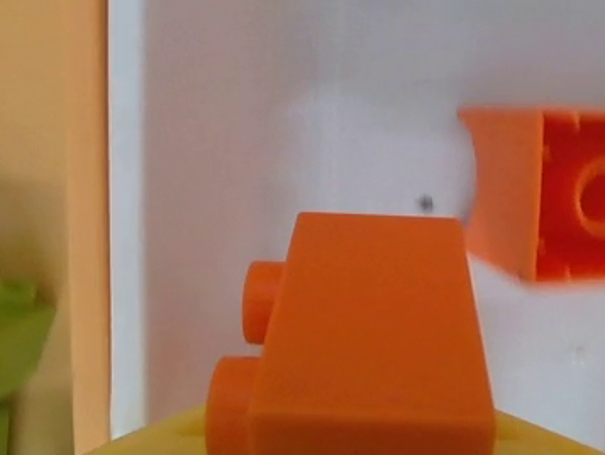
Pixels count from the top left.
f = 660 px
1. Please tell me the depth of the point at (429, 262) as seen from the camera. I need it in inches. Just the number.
3.0
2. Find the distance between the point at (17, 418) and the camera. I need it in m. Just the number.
0.178
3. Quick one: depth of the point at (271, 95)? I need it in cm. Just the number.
15.0
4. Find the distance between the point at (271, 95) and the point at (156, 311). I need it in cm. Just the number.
6.6
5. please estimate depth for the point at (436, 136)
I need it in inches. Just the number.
5.8
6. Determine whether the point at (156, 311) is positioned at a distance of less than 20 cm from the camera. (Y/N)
Y
